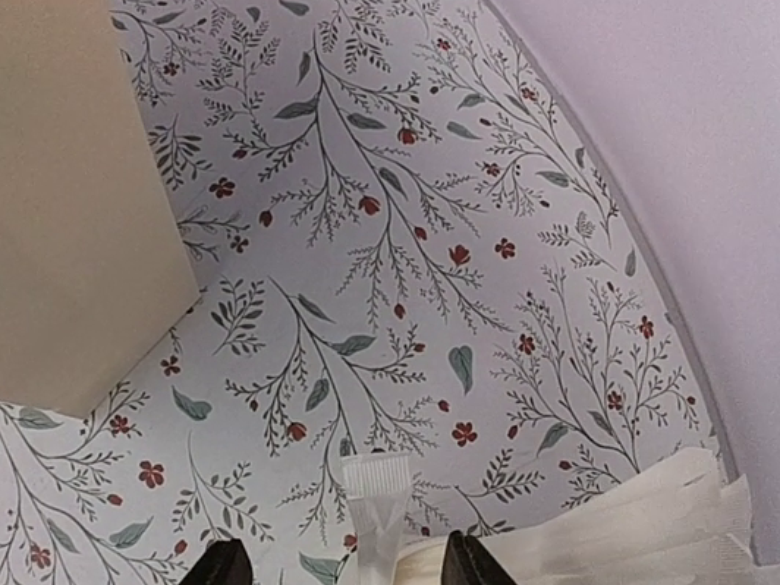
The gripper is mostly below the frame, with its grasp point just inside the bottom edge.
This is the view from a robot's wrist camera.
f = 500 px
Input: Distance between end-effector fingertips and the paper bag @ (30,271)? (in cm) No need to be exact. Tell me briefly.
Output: I estimate 13 centimetres.
